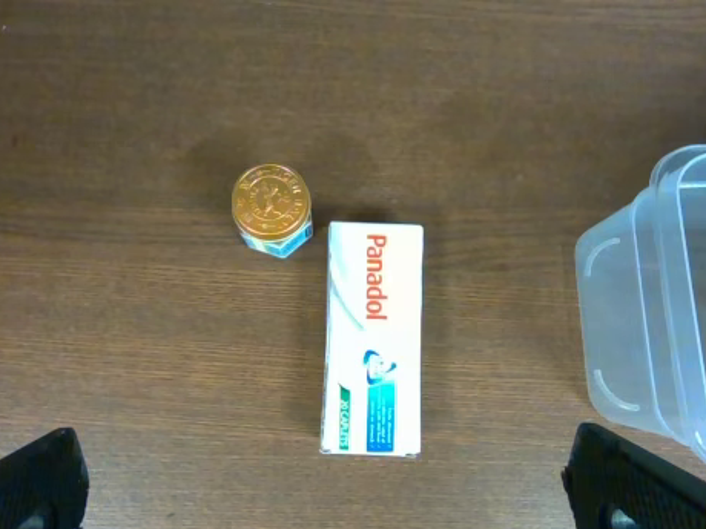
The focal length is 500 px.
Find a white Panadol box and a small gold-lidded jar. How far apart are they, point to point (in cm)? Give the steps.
White Panadol box: at (372, 338), depth ≈ 25.8 cm
Small gold-lidded jar: at (272, 210), depth ≈ 24.9 cm
Difference in the image plane ≈ 8.2 cm
Depth difference = 25.8 - 24.9 = 0.9 cm
Total distance = √(difference in the image plane² + depth difference²) = √(8.2² + 0.9²) = 8.2 cm
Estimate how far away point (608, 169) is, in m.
0.309
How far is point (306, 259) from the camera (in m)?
0.296
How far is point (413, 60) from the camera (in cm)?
32.2
